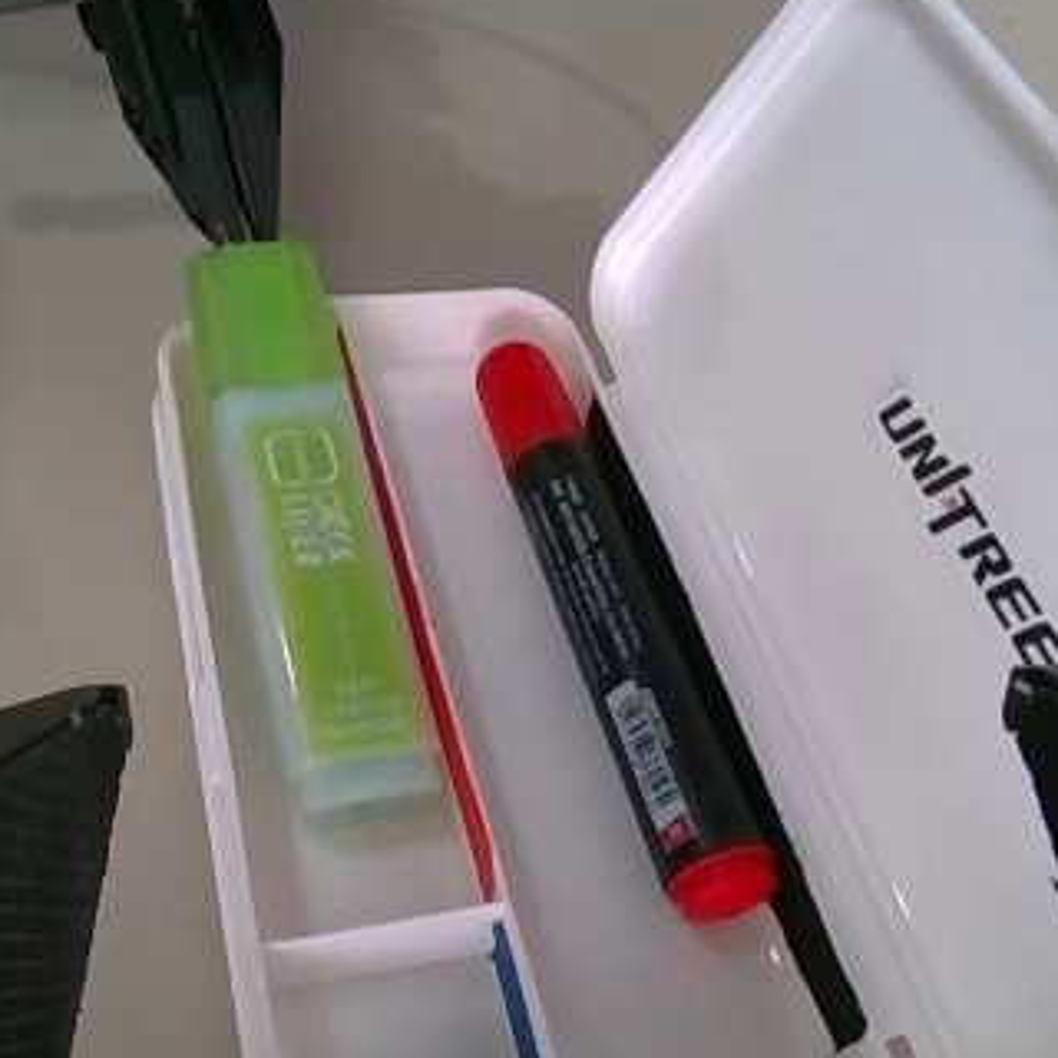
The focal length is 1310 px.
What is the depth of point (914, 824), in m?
0.199
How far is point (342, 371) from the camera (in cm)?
24.3
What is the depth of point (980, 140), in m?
0.203
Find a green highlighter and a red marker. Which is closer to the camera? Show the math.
Green highlighter: at (319, 580), depth ≈ 22.0 cm
Red marker: at (715, 867), depth ≈ 19.9 cm
Compare the depths: 19.9 < 22.0
Answer: red marker
